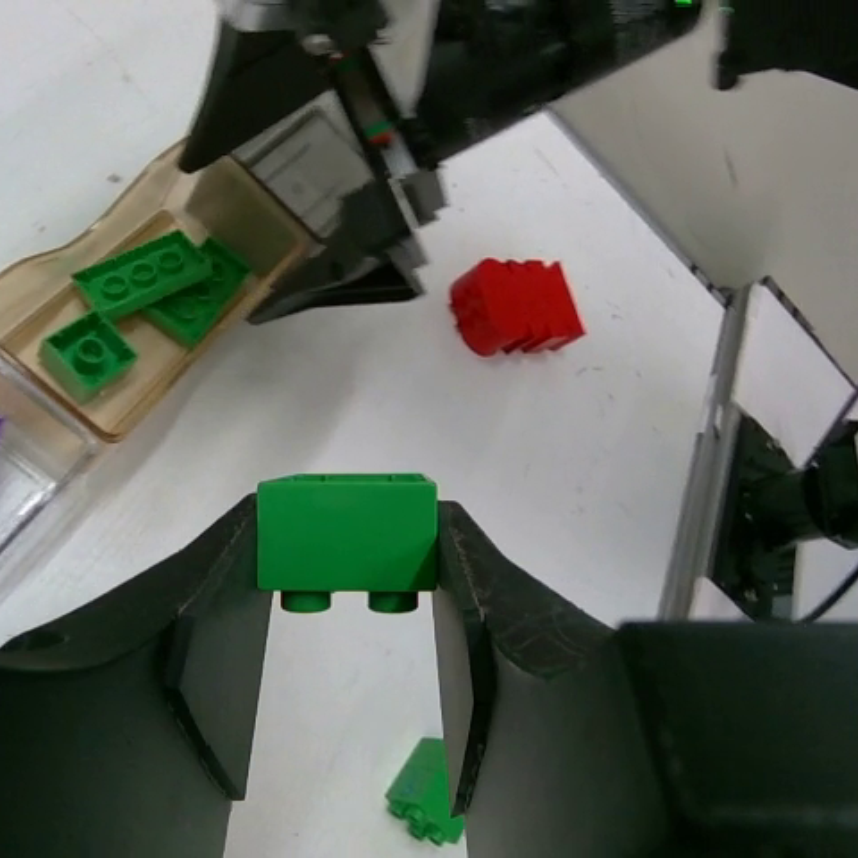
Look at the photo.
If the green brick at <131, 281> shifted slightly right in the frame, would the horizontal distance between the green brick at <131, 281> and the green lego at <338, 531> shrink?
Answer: yes
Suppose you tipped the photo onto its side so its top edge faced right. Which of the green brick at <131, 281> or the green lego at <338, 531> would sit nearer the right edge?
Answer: the green brick
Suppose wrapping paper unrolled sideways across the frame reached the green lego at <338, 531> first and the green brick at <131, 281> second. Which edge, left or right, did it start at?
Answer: right
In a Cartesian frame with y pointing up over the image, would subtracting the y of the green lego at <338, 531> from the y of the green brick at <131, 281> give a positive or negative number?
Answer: positive
